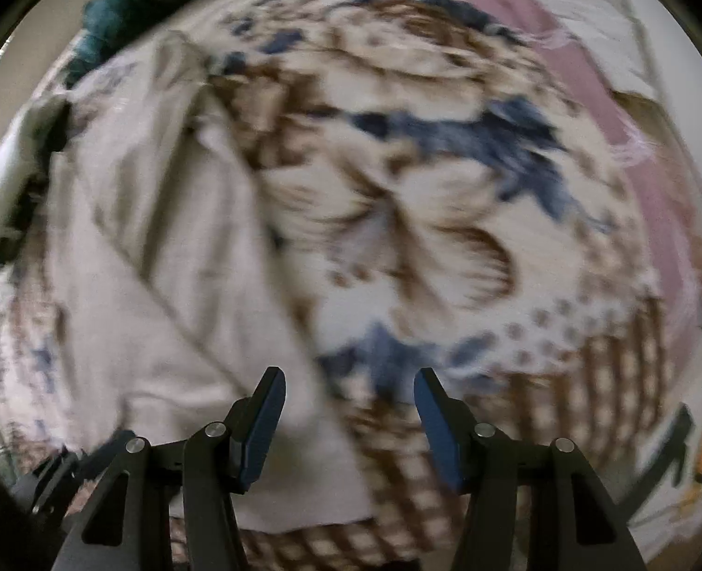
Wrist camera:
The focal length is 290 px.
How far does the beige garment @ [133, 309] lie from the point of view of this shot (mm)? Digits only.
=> 140
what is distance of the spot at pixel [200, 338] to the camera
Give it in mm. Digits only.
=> 138
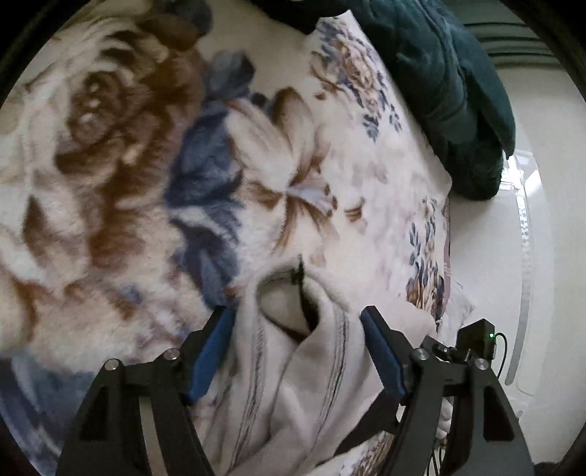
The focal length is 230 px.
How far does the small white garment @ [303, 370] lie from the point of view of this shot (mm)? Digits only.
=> 96
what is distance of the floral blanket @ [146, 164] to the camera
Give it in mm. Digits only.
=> 71
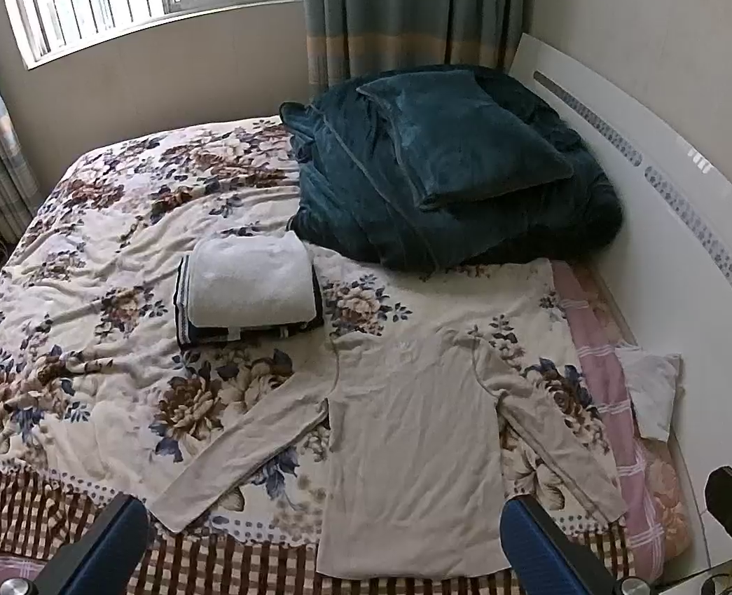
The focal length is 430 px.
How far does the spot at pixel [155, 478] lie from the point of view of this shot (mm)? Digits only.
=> 695
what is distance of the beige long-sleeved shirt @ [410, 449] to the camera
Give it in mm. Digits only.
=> 794
